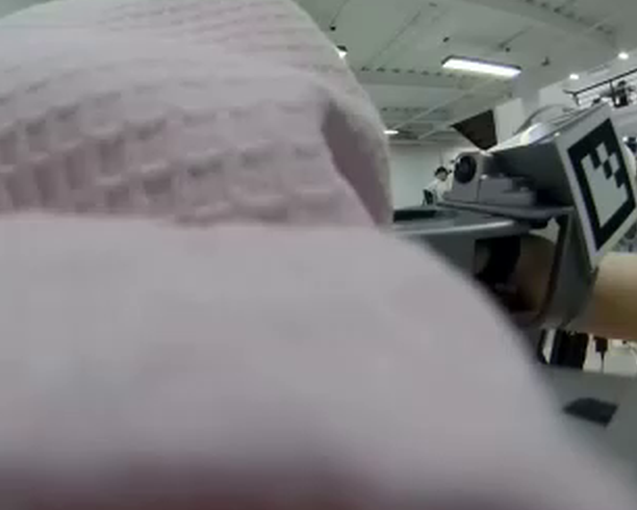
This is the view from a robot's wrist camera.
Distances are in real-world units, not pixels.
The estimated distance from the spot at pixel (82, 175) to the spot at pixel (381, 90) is 150 inches.
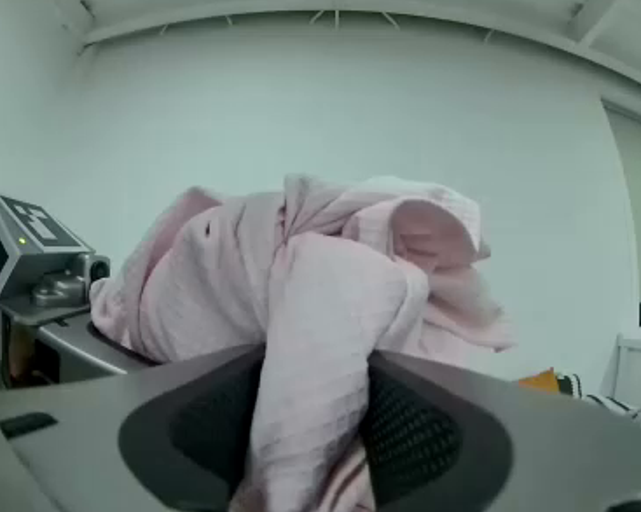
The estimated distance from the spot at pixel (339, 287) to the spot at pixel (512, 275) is 50 inches.
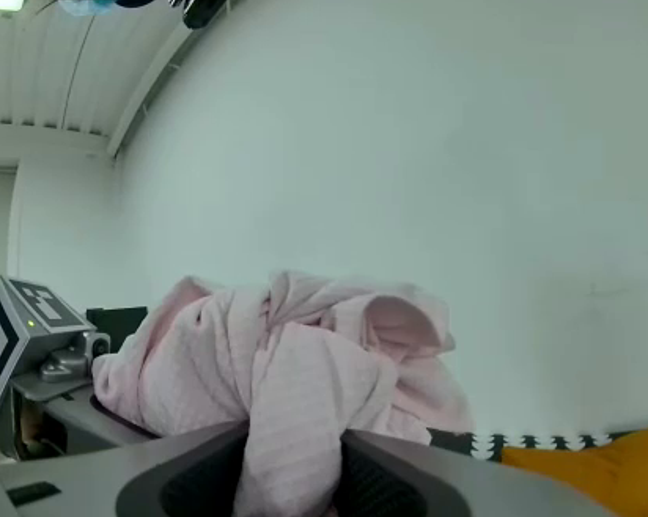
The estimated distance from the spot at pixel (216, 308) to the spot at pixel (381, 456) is 4 inches.
